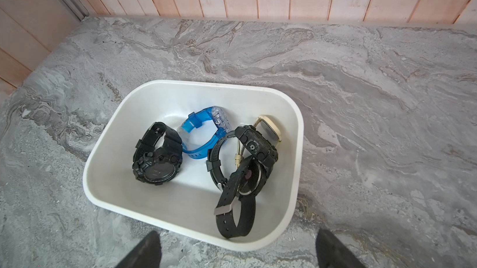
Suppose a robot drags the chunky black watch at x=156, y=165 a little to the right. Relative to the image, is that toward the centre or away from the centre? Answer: toward the centre
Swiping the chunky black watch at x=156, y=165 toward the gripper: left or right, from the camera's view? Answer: right
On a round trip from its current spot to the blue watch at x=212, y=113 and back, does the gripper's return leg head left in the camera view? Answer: no
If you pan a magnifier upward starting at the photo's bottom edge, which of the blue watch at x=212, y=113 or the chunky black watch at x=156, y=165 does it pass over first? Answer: the chunky black watch
